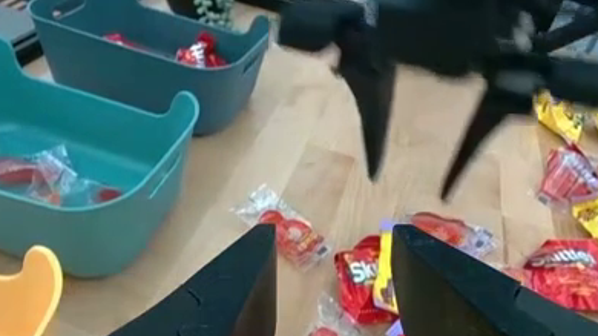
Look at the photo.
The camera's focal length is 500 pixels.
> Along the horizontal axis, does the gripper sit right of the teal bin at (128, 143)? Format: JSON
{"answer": true}
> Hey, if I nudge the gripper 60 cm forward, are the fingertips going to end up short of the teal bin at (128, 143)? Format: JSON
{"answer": false}
